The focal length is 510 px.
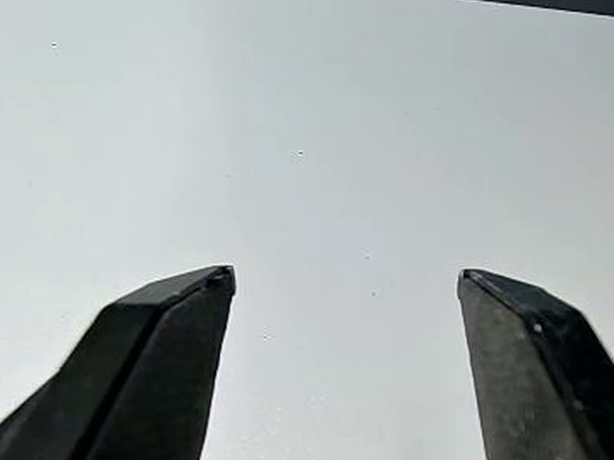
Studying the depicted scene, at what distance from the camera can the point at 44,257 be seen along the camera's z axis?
20.6 cm

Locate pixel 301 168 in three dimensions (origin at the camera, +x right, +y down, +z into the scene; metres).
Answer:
(-0.002, -0.029, 0.248)

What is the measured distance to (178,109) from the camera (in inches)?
10.95

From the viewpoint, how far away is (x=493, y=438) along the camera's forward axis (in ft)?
0.254

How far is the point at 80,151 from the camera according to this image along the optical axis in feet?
0.825

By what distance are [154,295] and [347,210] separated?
0.502 feet

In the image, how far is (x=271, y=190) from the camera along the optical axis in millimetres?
236

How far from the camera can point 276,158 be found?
25.3 centimetres

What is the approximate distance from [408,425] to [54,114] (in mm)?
225

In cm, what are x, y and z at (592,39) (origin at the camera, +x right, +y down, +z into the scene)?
(20.7, -13.8, 36.0)

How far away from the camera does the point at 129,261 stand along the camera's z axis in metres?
0.205

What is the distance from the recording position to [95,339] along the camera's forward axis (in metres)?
0.071

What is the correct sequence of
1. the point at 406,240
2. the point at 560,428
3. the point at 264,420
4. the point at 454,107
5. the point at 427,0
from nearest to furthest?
the point at 560,428 → the point at 264,420 → the point at 406,240 → the point at 454,107 → the point at 427,0

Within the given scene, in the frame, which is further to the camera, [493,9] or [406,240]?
[493,9]

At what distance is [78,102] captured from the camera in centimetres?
27.8

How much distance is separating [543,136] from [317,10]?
0.183 m

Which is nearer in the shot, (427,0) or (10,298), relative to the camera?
(10,298)

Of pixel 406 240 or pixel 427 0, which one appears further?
pixel 427 0

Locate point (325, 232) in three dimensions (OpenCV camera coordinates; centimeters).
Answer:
(0.8, 0.1, 21.8)

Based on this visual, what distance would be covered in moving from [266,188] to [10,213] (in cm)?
10.2

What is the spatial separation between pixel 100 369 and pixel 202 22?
32.0 centimetres

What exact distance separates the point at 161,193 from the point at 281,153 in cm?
6.0

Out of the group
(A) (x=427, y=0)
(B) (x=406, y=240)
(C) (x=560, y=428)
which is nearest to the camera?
(C) (x=560, y=428)
